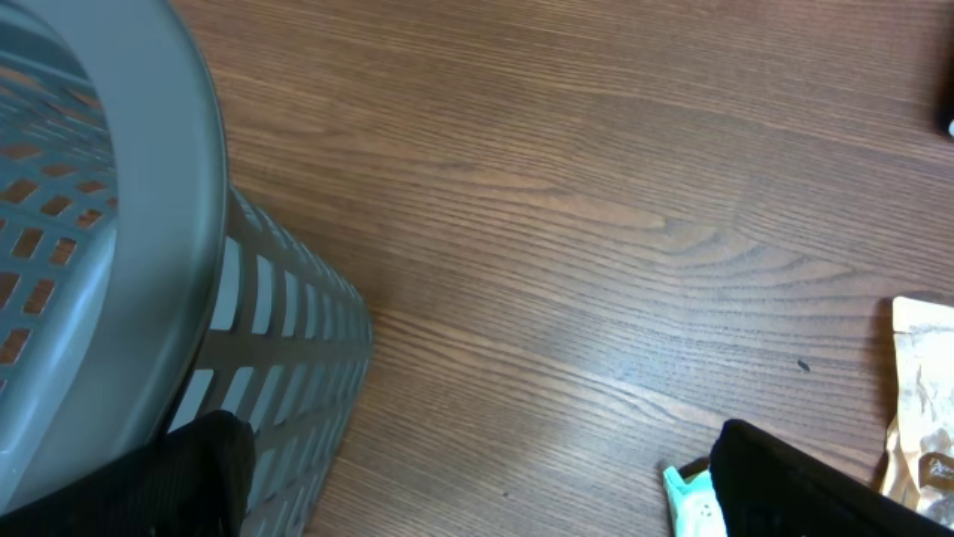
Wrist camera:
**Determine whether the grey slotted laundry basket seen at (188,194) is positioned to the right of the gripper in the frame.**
No

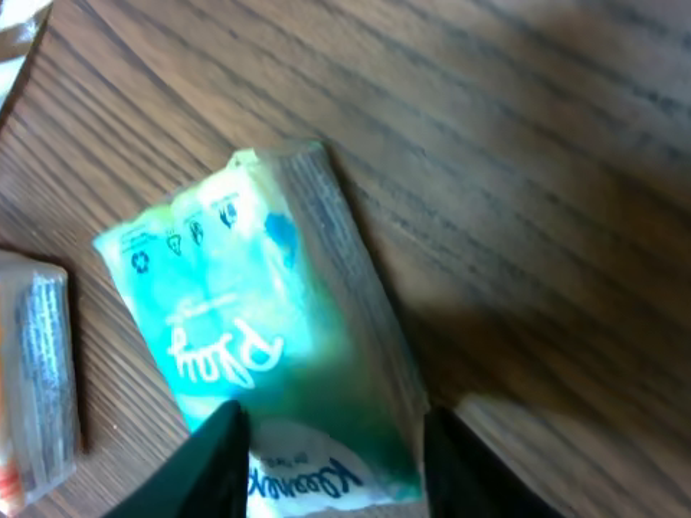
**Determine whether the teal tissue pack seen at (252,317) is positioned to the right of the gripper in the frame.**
No

